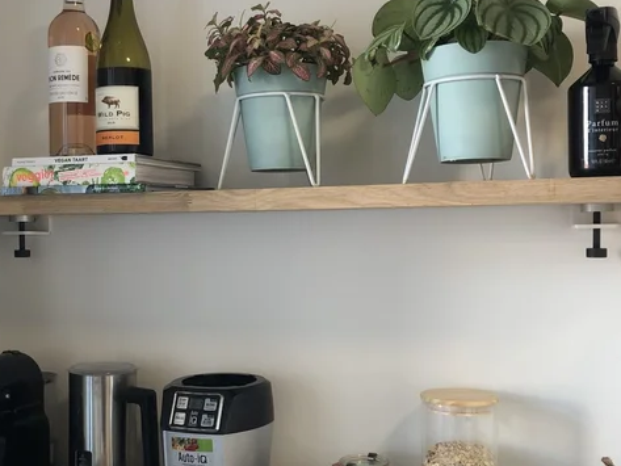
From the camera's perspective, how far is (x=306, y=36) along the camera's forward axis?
1301 millimetres

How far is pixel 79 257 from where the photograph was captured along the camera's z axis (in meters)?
1.59

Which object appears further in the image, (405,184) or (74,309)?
(74,309)

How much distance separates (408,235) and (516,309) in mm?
201

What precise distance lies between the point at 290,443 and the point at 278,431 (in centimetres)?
3

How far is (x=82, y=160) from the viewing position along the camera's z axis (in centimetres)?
135

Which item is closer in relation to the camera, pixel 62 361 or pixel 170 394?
pixel 170 394

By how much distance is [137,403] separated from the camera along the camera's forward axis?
56.1 inches

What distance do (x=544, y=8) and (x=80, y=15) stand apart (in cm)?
76

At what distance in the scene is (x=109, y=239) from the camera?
1.57 metres

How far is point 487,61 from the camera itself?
3.88 feet

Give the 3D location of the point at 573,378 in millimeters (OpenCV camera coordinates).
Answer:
(396, 220, 1354)

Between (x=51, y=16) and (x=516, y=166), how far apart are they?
2.84 feet

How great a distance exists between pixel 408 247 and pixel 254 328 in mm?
298

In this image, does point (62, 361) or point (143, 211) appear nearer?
point (143, 211)

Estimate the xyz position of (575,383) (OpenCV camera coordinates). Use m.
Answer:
(0.40, 0.23, 1.35)

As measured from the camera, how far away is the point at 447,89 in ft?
3.95

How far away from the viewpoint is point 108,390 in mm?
1420

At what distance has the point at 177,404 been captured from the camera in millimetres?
1313

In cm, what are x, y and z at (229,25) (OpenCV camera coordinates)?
(-12, -32, 136)

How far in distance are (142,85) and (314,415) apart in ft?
1.99
